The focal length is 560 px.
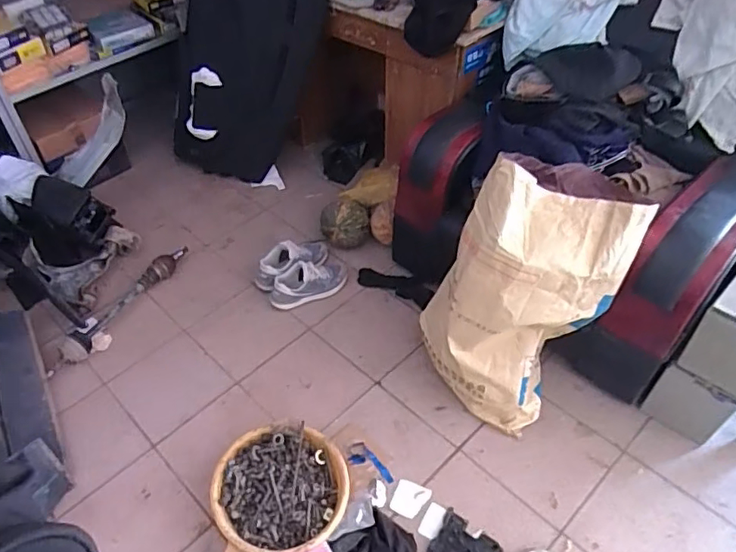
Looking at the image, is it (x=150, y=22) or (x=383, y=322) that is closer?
(x=383, y=322)

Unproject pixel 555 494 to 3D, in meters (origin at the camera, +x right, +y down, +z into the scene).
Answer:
(0.460, 0.546, 1.445)

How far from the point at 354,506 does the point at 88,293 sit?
1.13 metres

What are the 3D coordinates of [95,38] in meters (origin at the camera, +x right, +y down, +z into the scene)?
(-1.009, -0.878, 1.984)

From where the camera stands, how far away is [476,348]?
4.880 ft

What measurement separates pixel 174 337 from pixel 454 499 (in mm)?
970

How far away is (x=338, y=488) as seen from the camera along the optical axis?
4.512ft

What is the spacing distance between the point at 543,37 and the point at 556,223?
27.83 inches

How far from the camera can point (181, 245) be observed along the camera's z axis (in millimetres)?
1990

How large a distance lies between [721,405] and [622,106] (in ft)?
2.63

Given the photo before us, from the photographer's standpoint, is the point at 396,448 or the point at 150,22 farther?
the point at 150,22

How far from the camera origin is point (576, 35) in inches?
67.15

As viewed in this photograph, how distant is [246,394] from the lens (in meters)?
1.63

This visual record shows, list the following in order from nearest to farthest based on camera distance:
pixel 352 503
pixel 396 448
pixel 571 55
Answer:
pixel 352 503 < pixel 396 448 < pixel 571 55

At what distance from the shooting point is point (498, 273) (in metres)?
1.33

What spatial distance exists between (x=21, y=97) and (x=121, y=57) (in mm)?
398

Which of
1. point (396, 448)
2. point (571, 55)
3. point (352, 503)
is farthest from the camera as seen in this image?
point (571, 55)

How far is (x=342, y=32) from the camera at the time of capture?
6.326 feet

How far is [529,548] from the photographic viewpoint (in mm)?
1348

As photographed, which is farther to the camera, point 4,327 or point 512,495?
point 4,327

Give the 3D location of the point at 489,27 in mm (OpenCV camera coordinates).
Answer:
(346, -723, 1693)

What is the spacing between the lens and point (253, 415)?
5.198ft

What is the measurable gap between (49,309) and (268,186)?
953 mm
